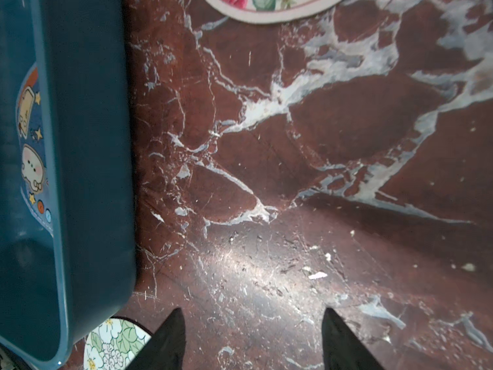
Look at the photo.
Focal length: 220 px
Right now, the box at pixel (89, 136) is 152 mm from the gripper tips.
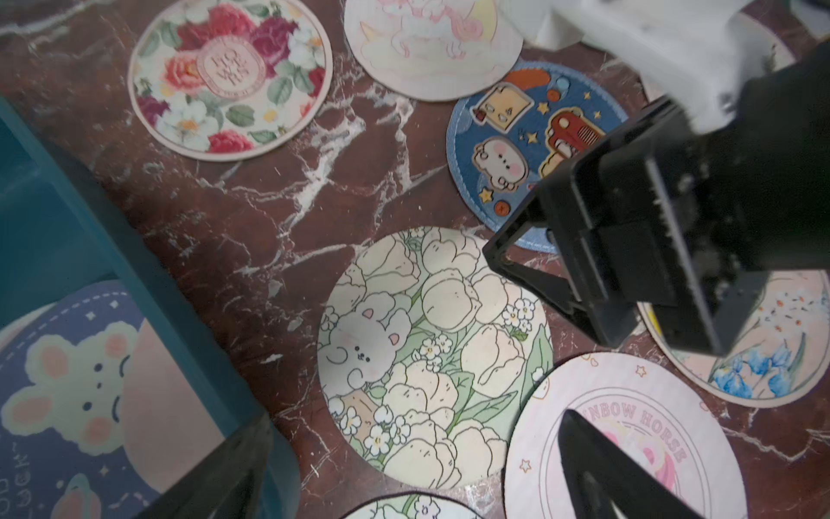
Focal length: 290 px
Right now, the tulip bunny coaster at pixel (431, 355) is 131 mm from the gripper tips.
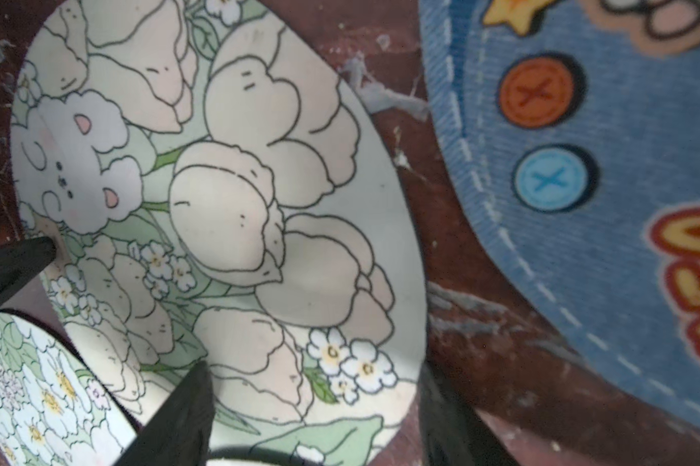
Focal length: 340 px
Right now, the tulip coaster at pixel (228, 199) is 55 mm from the gripper tips.
